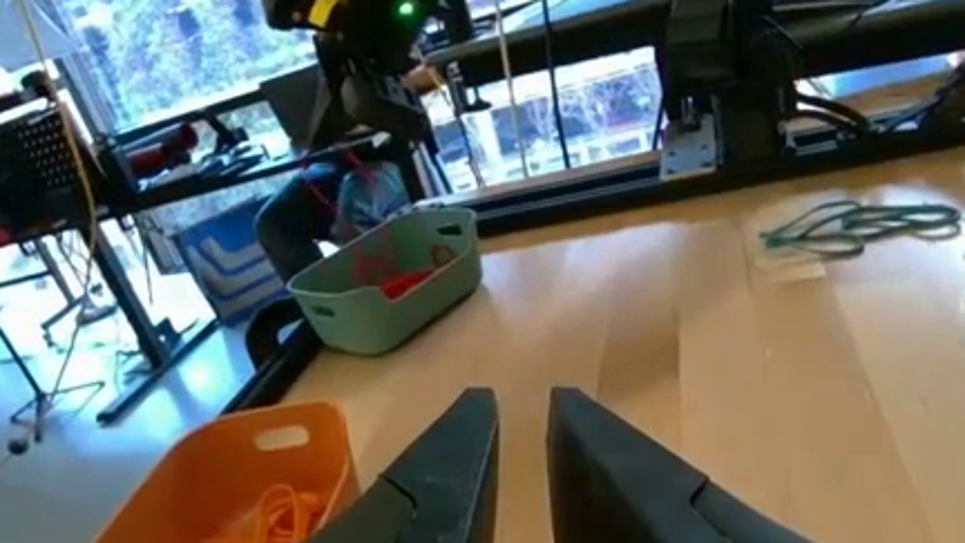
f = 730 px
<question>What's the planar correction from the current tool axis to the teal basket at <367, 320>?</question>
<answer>Left 7.9 centimetres, down 14.5 centimetres.</answer>
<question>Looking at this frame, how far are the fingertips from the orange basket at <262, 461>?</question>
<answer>Approx. 31.7 centimetres.</answer>
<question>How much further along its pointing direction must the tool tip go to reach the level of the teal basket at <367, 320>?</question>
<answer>Approx. 39.2 centimetres.</answer>
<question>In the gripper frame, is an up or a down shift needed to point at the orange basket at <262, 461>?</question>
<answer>Down.</answer>
